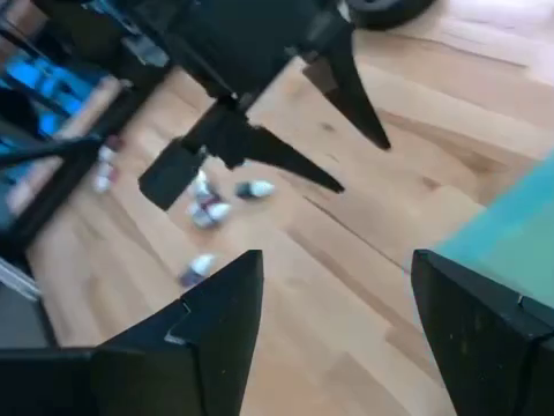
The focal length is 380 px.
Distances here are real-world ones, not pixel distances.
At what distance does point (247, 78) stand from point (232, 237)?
0.28m

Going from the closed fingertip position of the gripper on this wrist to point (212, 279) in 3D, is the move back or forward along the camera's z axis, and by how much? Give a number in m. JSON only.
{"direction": "back", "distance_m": 0.021}

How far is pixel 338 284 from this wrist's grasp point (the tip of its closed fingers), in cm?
26.3

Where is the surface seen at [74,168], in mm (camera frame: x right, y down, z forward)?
(-346, -69, 675)

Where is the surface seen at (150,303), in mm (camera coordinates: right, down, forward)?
(-155, 118, 481)

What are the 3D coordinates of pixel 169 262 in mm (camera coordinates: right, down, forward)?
(-136, 70, 493)

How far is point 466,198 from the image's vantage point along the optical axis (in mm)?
328

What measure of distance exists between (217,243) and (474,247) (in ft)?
0.94

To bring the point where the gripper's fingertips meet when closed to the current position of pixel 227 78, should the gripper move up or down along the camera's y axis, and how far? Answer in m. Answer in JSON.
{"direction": "up", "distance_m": 0.085}

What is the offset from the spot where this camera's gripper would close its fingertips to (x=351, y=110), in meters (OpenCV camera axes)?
(0.025, -0.077, 0.116)

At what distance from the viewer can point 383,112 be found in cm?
41.1

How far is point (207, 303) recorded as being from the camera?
0.242 ft

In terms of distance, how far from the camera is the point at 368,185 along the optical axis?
0.39 m

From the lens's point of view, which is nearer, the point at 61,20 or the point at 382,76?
the point at 382,76

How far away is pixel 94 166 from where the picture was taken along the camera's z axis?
684mm

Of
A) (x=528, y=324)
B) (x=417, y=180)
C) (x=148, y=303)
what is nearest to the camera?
(x=528, y=324)

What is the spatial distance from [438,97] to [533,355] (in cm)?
37.6

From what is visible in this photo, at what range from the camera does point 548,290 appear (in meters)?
0.27

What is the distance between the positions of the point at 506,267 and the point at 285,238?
216mm

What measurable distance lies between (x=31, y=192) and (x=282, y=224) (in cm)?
56.0

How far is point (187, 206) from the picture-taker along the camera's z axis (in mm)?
517

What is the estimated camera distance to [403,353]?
307mm

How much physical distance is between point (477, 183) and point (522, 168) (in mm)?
39

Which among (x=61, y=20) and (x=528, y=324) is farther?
(x=61, y=20)

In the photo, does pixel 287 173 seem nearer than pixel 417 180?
No

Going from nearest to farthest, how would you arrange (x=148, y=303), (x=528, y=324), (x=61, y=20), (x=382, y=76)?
(x=528, y=324) < (x=382, y=76) < (x=148, y=303) < (x=61, y=20)

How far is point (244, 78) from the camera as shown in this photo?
19.6cm
